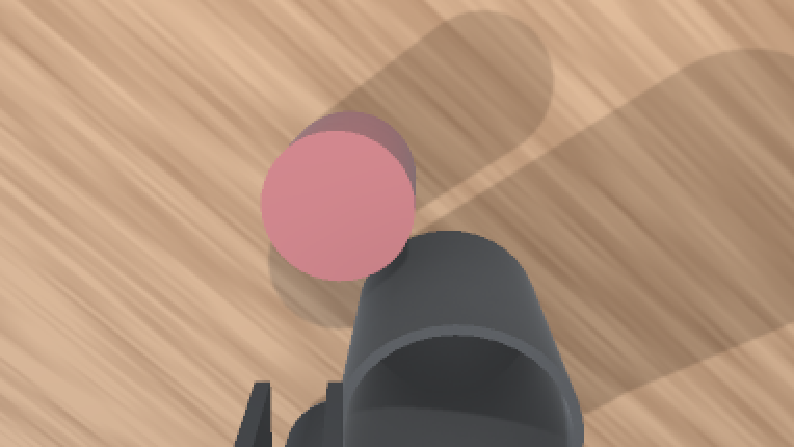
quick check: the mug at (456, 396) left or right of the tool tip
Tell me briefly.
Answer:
It's right for the mug at (456, 396).
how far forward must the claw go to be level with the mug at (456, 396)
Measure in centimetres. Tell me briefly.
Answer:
Estimated 12.6 centimetres.
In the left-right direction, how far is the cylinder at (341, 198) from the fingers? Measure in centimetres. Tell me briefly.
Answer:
Should be 0.8 centimetres to the right.
